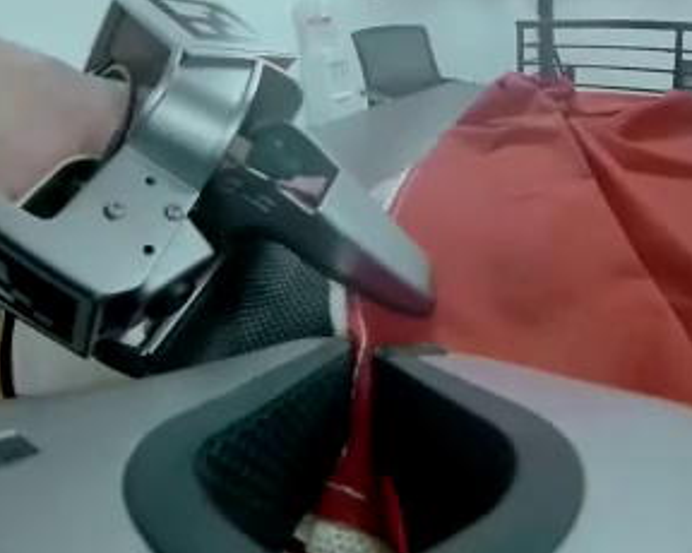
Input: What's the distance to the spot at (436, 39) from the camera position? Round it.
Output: About 3.7 metres
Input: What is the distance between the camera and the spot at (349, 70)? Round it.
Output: About 2.7 metres
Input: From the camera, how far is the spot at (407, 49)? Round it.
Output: About 1.7 metres
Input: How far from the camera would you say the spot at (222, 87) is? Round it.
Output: About 0.1 metres
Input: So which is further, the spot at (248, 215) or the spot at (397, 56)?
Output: The spot at (397, 56)
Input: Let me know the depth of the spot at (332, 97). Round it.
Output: About 2.6 metres
